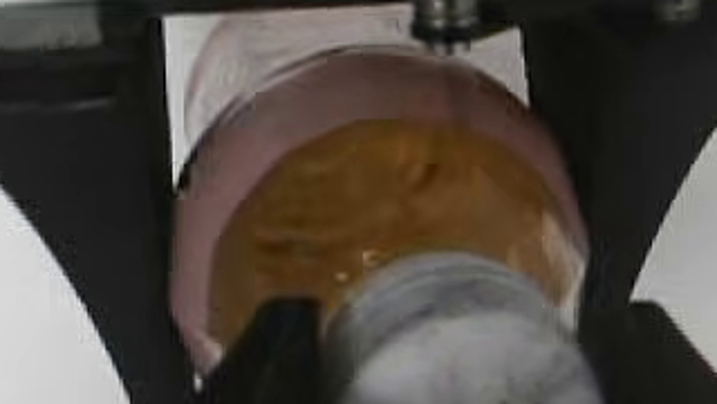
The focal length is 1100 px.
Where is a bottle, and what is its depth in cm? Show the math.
Position in the image: (368, 176)
Edges: (178, 319), (581, 274)
Size in the image = √((581 - 178)² + (319 - 274)²) = 406 px
Real size ≈ 5.3 cm
Distance from the camera = focal length · real size / size in the image = 1100 · 5.3 / 406 = 14.4 cm
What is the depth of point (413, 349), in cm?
10.1
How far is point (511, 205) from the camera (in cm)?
14.0
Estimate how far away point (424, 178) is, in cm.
13.8
